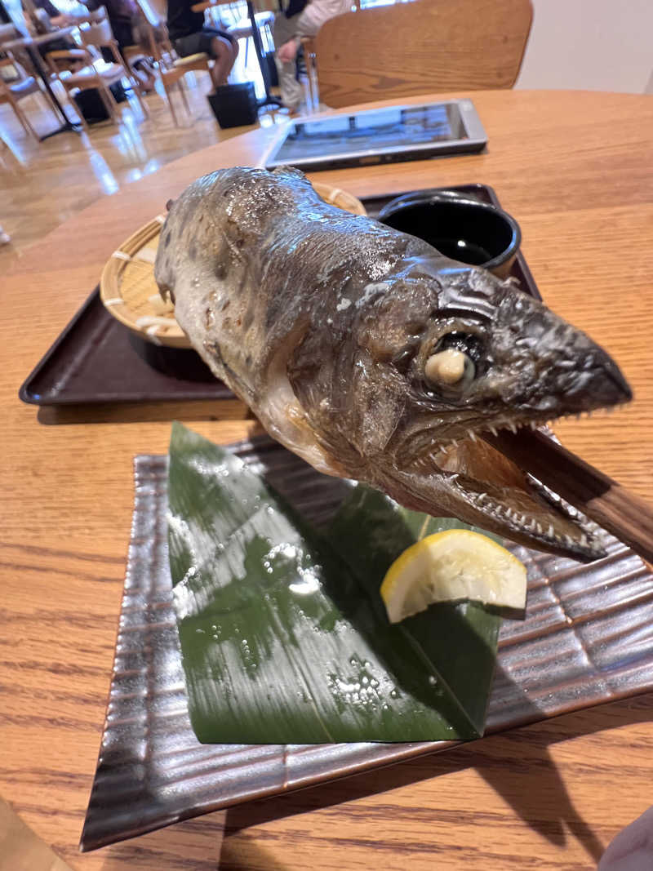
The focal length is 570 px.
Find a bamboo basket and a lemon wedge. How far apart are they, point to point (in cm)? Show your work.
Bamboo basket: pixel (142, 286), depth ≈ 36.3 cm
Lemon wedge: pixel (452, 575), depth ≈ 23.8 cm
Gap across the image ≈ 22.8 cm
Depth gap = 36.3 - 23.8 = 12.5 cm
Straight-line distance = √(gap across the image² + depth gap²) = √(22.8² + 12.5²) = 26.0 cm
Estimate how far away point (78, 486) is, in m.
0.300
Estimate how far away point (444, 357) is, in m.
0.163
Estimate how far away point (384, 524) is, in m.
0.264
